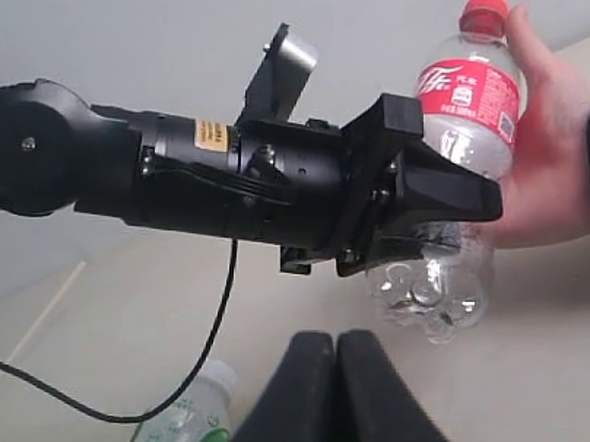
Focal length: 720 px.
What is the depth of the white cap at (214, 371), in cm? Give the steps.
Actual size ~ 2.8 cm
Edge pixels: (205, 363), (233, 388)
Size in pixels = sqrt((233 - 205)**2 + (388 - 363)**2) = 38 px
Distance from the camera = focal length * actual size / size in pixels = 720 * 2.8 / 38 = 53.1 cm
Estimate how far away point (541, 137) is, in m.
0.377
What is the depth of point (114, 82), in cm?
86.0
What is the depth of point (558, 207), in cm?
36.8
